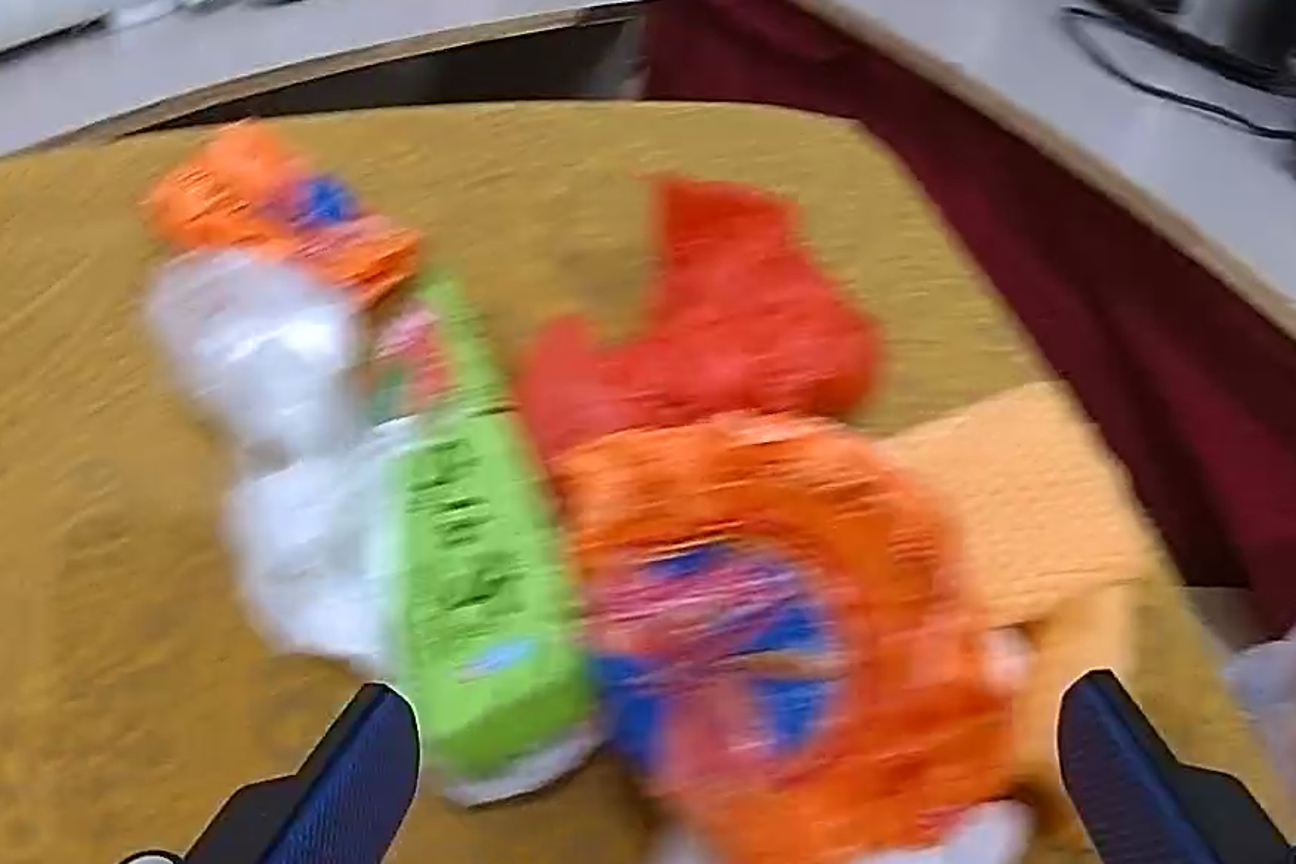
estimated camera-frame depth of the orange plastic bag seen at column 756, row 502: 21.5 cm.
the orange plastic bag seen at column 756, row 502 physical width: 8.3 cm.
